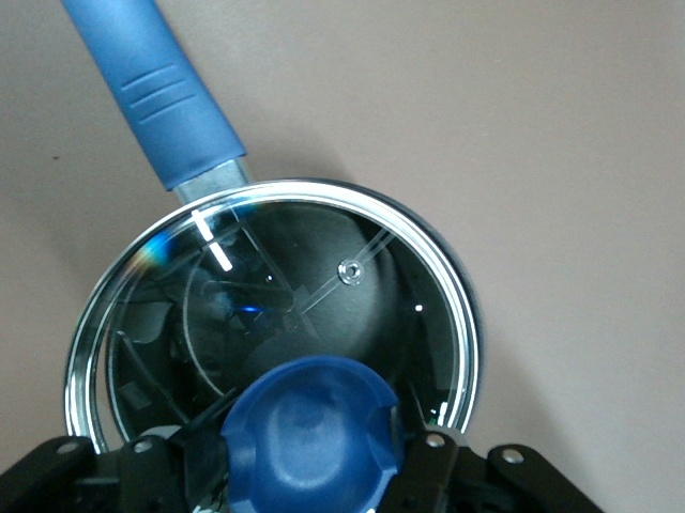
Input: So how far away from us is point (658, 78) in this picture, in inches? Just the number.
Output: 10.9
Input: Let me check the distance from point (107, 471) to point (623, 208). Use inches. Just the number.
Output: 12.7
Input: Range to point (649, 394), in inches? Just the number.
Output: 12.0
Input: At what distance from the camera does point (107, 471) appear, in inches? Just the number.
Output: 4.0
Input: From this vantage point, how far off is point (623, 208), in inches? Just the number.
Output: 11.2
